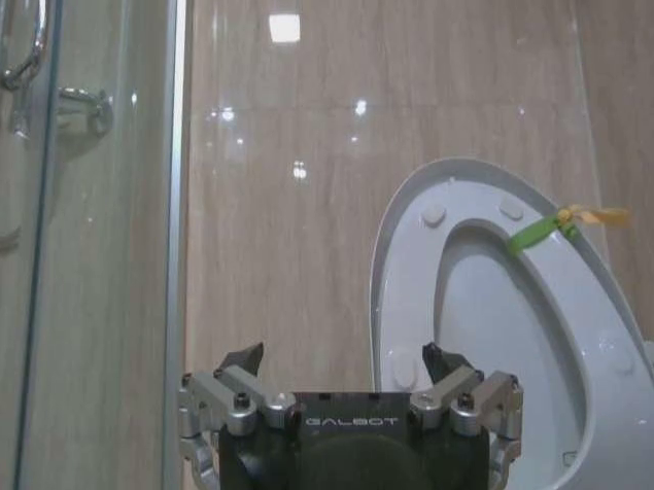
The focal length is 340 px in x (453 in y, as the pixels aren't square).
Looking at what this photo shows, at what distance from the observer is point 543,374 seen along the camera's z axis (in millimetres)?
515

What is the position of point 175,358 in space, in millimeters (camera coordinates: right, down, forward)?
(-335, 189, 740)

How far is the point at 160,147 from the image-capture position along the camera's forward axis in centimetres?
80.8

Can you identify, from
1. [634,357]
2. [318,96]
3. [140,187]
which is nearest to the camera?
[634,357]

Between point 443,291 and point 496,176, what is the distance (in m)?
0.191

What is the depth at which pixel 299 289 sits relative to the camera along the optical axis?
782mm

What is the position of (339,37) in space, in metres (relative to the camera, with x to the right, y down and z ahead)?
(0.034, -0.435, 0.938)

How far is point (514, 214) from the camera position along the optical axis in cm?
54.0

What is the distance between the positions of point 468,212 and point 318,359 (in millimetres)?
396

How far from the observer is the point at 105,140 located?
2.385 feet

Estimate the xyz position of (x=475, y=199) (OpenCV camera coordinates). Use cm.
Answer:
(25.5, -5.9, 57.4)

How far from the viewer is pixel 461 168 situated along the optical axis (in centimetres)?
62.3

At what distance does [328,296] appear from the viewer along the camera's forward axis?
0.777m

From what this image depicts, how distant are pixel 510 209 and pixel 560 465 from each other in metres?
0.290

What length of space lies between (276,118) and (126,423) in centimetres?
63.0

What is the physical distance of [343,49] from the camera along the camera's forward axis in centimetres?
93.2

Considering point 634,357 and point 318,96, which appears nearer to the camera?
point 634,357

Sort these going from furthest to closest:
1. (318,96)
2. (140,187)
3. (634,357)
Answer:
(318,96)
(140,187)
(634,357)

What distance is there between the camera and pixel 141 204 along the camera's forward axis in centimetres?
76.0

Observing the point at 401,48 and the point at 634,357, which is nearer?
the point at 634,357

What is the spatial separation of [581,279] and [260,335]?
0.608 m

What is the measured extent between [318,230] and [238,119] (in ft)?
1.036
